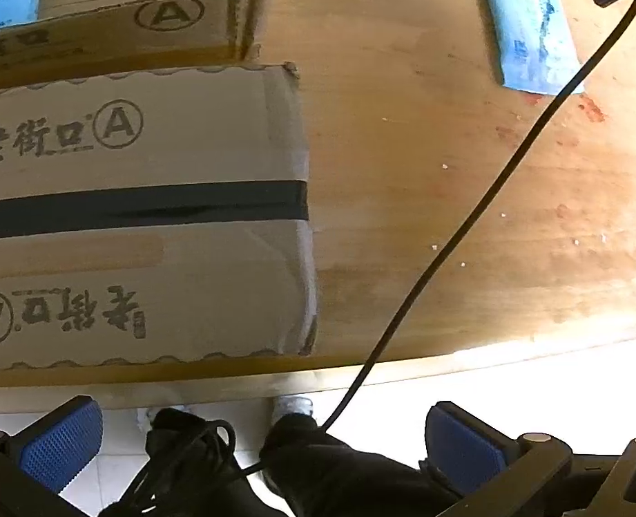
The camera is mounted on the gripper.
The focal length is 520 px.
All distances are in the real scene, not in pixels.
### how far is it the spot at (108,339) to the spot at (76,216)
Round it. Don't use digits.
five centimetres

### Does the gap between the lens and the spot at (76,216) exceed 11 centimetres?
yes

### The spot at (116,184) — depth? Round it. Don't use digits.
twenty centimetres

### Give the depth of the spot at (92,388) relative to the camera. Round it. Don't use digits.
twenty-seven centimetres

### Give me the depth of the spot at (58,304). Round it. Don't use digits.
nineteen centimetres

